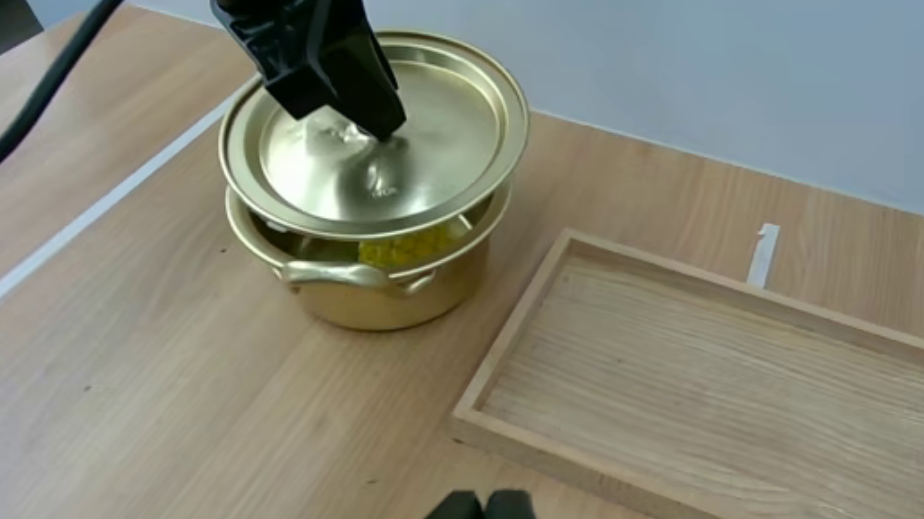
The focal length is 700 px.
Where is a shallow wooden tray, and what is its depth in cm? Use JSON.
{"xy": [794, 432], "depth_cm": 38.5}
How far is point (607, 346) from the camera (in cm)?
41.8
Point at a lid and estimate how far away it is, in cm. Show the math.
Location: (319, 178)
Endpoints: (239, 196), (516, 84)
Apparent size = √((516 − 239)² + (196 − 84)²) = 299 px
True size ≈ 16.8 cm
Depth = focal length × true size ÷ apparent size = 700 × 16.8 ÷ 299 = 39.3 cm
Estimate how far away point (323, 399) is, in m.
0.394
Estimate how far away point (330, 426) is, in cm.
38.4
